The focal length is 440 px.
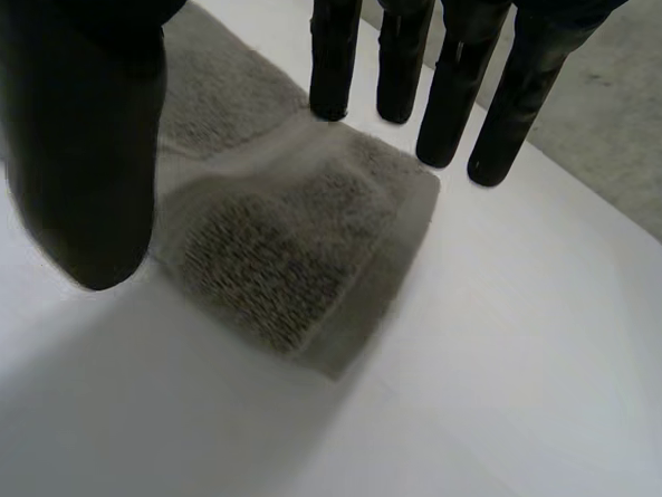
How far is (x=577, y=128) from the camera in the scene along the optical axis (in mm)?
585

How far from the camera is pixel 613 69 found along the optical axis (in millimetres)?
541

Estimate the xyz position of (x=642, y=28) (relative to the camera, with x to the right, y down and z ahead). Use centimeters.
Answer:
(36.5, -25.8, 51.3)

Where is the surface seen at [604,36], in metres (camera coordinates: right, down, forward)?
(0.331, -0.257, 0.530)

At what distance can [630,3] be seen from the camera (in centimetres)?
50.7

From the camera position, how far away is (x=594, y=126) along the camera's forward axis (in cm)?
57.6

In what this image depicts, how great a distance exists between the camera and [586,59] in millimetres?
547

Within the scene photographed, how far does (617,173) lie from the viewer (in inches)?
23.19

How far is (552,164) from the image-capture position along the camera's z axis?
592mm

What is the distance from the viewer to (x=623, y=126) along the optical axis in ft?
1.84

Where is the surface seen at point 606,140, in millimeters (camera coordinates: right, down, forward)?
(362, -143, 577)

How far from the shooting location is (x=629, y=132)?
563mm
